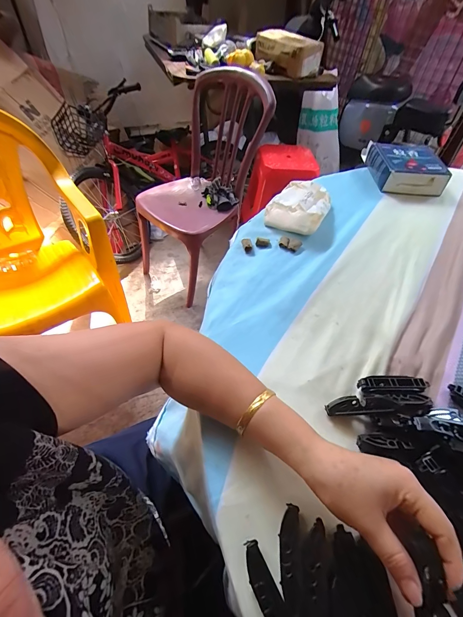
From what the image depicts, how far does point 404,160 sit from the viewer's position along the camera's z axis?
68.3 centimetres

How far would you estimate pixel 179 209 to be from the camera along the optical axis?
53.75 inches

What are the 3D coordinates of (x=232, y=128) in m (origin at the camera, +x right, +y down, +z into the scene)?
(0.006, -0.841, 1.384)

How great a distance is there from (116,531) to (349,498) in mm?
243

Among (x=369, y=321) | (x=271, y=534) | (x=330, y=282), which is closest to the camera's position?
(x=271, y=534)

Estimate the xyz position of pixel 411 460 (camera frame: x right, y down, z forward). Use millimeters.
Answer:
(180, 152, 296)

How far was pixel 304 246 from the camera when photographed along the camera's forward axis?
21.00 inches

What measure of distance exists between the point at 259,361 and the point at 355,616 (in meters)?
0.24

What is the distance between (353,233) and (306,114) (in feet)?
6.44

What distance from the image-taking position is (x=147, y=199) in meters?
1.36

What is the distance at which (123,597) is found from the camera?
31.8 cm

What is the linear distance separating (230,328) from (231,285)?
0.09 metres

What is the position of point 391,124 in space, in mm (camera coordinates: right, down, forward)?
(1066, -1228, 1972)

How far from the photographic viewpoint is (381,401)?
1.074 feet

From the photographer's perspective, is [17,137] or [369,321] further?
[17,137]

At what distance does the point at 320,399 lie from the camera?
354 millimetres

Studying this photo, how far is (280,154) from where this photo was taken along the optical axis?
1.57 meters

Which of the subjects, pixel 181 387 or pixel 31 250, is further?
pixel 31 250

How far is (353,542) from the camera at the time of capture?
265 millimetres

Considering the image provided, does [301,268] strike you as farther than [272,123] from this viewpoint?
No

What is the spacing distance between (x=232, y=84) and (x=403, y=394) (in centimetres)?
134.8

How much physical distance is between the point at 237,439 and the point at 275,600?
0.13 meters

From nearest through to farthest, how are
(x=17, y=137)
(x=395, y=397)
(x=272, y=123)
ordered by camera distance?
(x=395, y=397)
(x=17, y=137)
(x=272, y=123)
